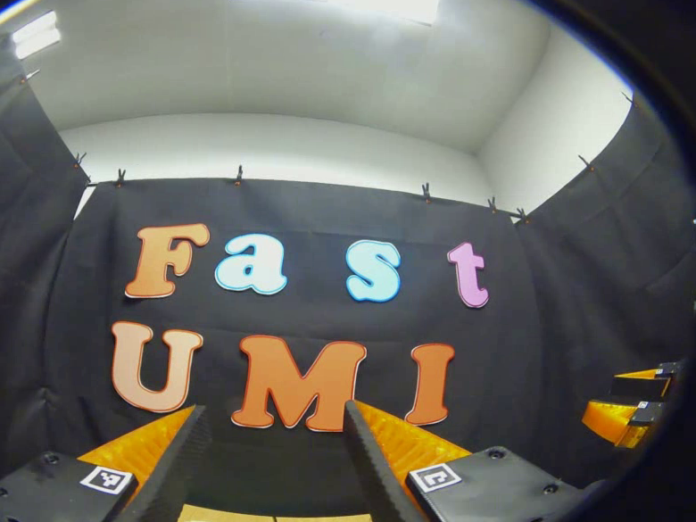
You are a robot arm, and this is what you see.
Operator: How far is point 135,215 from me, looking through this camera?
1: 367.3 cm
2: 67.4 cm
3: 118.6 cm
4: 208.7 cm
Robot: 2: 67.4 cm
Operator: How far is point 259,355 from me, looking through this camera?
1: 114.8 cm
2: 33.4 cm
3: 18.0 cm
4: 61.9 cm
Robot: 4: 61.9 cm
Operator: How far is point 189,162 from me, looking through this camera?
1: 126.9 cm
2: 18.2 cm
3: 34.7 cm
4: 66.4 cm
Robot: 1: 126.9 cm
Operator: How far is point 280,370 from me, looking through this camera?
1: 62.0 cm
2: 86.8 cm
3: 44.3 cm
4: 121.5 cm
Robot: 1: 62.0 cm
